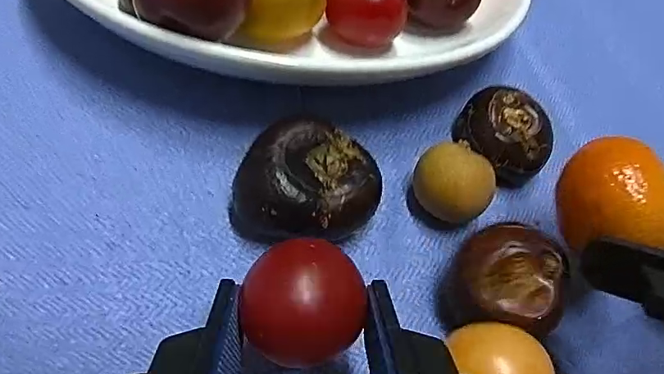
If I exchange the positions of the small tan fruit @ 454,181 and the red tomato @ 302,303, which way does the red tomato @ 302,303 travel in this photo, right or left?

Right.

In the camera image, which way does the gripper travel when it goes straight from the red tomato @ 302,303 over to the yellow-orange tomato @ 503,364: left or right?

Right.

Sweeping your eyes across from the right edge, would the white oval plate @ 466,57 be seen before or after the midpoint?

Before.

Is a rightward sweep from the image centre the one that risks meeting the white oval plate @ 466,57?

Yes.

